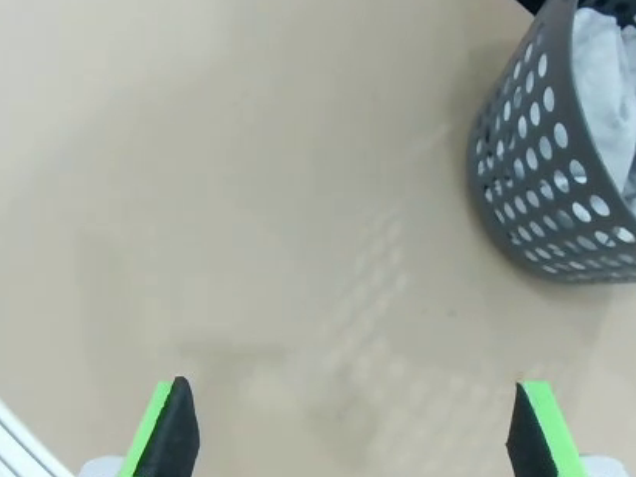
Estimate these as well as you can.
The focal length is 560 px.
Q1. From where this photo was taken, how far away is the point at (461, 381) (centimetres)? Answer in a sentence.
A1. Measured from the camera, the point at (461, 381) is 42.3 cm away.

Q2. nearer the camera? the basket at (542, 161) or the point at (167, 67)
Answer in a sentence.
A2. Weighing the basket at (542, 161) against the point at (167, 67) for camera distance, the nearer is the basket at (542, 161).

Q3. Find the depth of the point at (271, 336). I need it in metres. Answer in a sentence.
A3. The z-distance from the camera to the point at (271, 336) is 0.408 m.

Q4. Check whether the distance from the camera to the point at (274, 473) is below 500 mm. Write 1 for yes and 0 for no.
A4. 1

